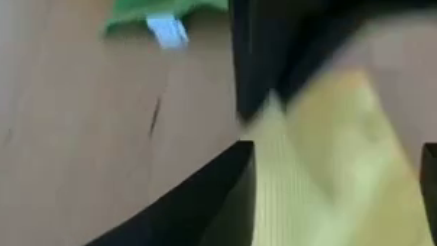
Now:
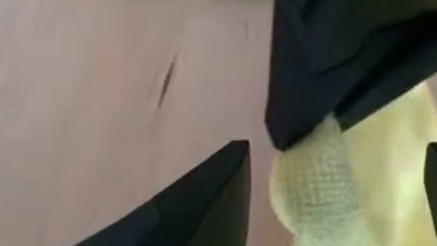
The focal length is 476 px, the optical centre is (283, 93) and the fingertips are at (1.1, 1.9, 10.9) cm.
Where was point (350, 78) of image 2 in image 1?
[277, 65]
